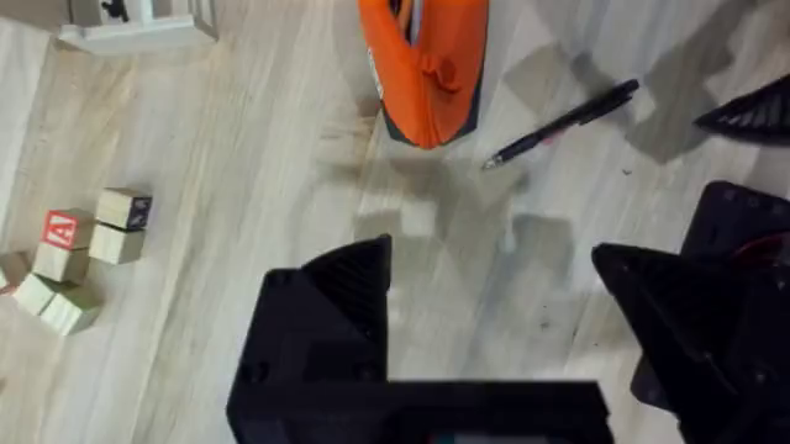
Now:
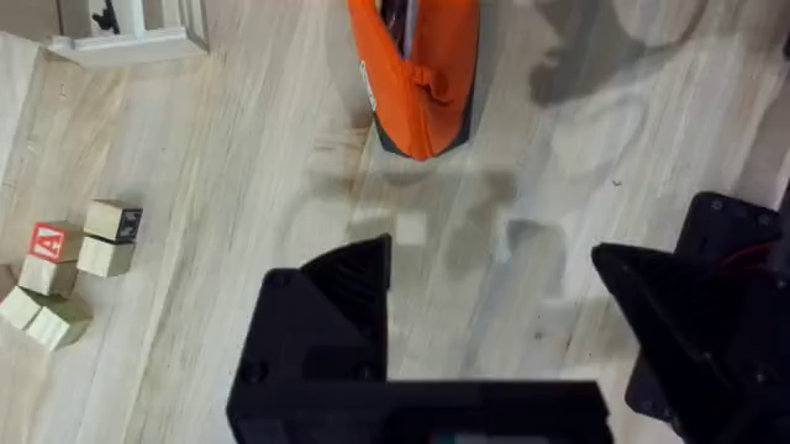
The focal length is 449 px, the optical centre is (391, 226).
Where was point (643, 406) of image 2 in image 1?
[649, 395]
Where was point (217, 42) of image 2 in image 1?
[225, 29]
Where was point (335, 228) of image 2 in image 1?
[341, 218]
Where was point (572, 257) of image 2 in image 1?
[579, 247]
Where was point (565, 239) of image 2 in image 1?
[573, 229]
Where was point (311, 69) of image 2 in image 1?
[319, 57]
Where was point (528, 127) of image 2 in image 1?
[537, 116]
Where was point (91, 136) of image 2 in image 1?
[102, 124]
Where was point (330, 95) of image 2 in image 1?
[337, 83]
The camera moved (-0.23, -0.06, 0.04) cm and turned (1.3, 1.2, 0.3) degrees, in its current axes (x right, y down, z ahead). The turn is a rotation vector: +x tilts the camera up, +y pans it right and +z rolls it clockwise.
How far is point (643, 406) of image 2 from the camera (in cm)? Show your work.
Match in image 1: (649, 395)
Lens distortion: small
With the camera's turn undone = (649, 395) rotated by (-1.3, -1.2, -0.3) degrees = (640, 403)
Shift in x = 640 - 643 = -3 px, too small to triangulate
Depth by eye: about 39.0 cm
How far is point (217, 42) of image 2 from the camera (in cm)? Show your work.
Match in image 1: (225, 29)
Lens distortion: small
With the camera's turn undone = (225, 29) rotated by (-1.3, -1.2, -0.3) degrees = (215, 40)
Shift in x = 215 - 217 = -2 px, too small to triangulate
Depth by eye: about 40.9 cm
